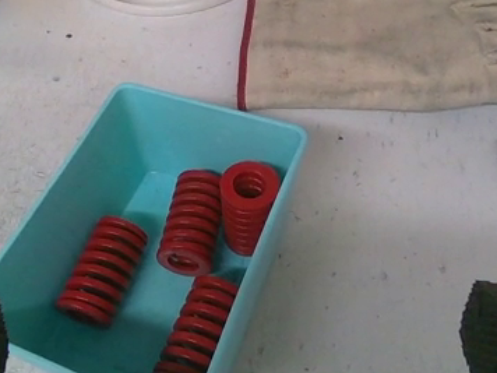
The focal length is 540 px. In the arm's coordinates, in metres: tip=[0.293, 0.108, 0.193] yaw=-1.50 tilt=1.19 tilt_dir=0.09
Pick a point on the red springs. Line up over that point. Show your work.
Red springs: pixel (189, 220)
Where the gripper would land: below the picture
Error right in the picture ≈ -0.027 m
Error up in the picture ≈ 0.113 m
Picture right, in the arm's axes = (cos(yaw), sin(yaw)) = (cos(-1.50), sin(-1.50)) = (0.071, -0.997)
Picture up, in the arm's axes = (-sin(yaw), cos(yaw)) = (0.997, 0.071)
Move = error right * picture right + error up * picture up = -0.027 * (0.071, -0.997) + 0.113 * (0.997, 0.071) = (0.111, 0.035) m
Target = tip + move = (0.293, 0.108) + (0.111, 0.035) = (0.404, 0.143) m
Distance to move = sqrt(0.111^2 + 0.035^2) = 0.116 m
Lined up before moving (within 0.02 m)? 0.116 >= 0.02, so no
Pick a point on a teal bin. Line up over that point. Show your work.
Teal bin: pixel (110, 145)
Where the gripper would land: below the picture
Error right in the picture ≈ -0.070 m
Error up in the picture ≈ 0.149 m
Picture right, in the arm's axes = (cos(yaw), sin(yaw)) = (cos(-1.50), sin(-1.50)) = (0.071, -0.997)
Picture up, in the arm's axes = (-sin(yaw), cos(yaw)) = (0.997, 0.071)
Move = error right * picture right + error up * picture up = -0.070 * (0.071, -0.997) + 0.149 * (0.997, 0.071) = (0.144, 0.080) m
Target = tip + move = (0.293, 0.108) + (0.144, 0.080) = (0.437, 0.188) m
Distance to move = sqrt(0.144^2 + 0.080^2) = 0.165 m
Lined up before moving (within 0.02 m)? 0.165 >= 0.02, so no
